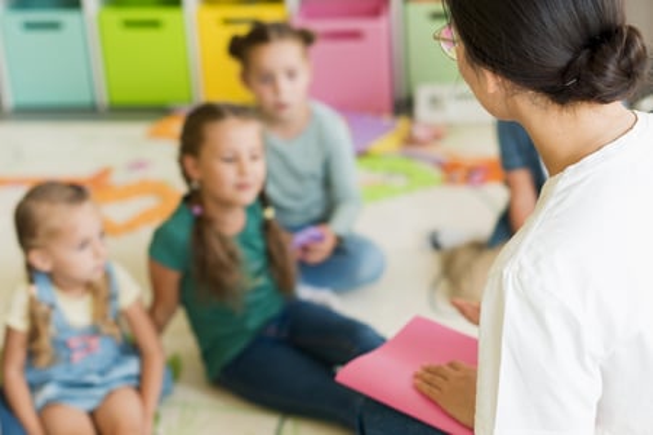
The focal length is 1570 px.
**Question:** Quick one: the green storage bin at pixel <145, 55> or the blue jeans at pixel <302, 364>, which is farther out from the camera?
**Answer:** I'd go with the green storage bin.

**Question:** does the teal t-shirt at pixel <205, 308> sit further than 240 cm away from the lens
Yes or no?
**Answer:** yes

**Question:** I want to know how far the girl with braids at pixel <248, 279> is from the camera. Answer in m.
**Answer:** Its depth is about 3.195 m.

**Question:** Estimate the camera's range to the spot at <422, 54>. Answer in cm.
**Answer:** About 477.6 cm from the camera.

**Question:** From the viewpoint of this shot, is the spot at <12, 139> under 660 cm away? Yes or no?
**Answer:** yes

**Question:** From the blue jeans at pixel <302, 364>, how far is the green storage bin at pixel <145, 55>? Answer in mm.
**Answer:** Roughly 2002 mm.

